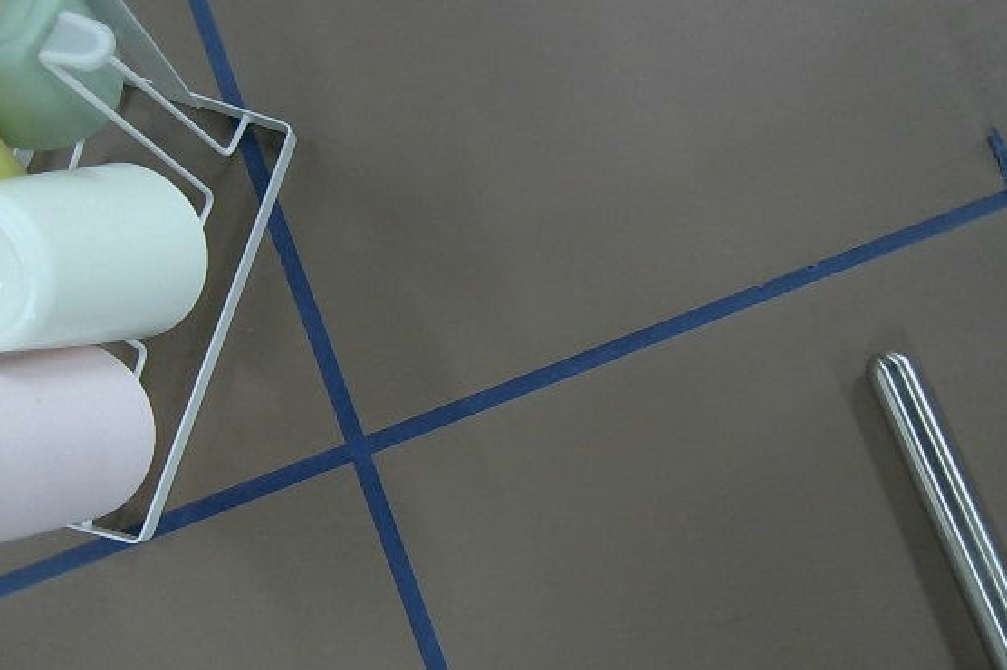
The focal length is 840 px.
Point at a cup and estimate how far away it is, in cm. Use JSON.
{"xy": [84, 256], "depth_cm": 29.8}
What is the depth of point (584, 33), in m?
0.484
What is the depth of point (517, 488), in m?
0.439
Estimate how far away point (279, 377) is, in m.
0.440
